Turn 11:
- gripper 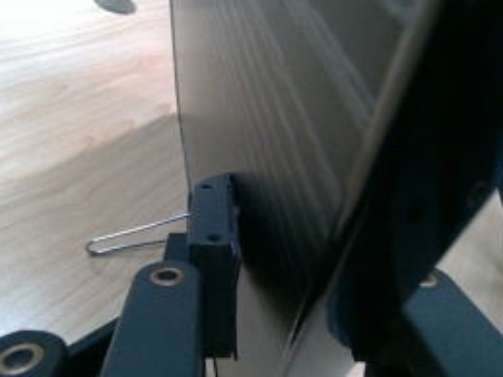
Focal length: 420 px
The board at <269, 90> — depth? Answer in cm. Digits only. 8
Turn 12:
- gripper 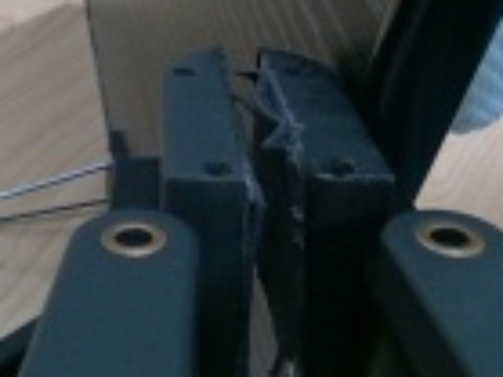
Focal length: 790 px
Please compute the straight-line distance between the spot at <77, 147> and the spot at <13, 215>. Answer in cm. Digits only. 5
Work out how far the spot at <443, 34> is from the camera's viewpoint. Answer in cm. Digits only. 8
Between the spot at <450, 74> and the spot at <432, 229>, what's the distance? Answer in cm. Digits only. 2
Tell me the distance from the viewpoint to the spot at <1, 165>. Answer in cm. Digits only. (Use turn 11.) 28
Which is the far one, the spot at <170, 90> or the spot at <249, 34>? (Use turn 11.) spot at <170, 90>
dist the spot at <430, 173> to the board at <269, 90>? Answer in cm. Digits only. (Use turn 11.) 4
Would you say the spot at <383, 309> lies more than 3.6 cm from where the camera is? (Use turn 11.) Yep
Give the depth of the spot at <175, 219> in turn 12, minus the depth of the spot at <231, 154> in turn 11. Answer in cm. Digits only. -5
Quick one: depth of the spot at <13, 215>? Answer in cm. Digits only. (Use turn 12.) 32
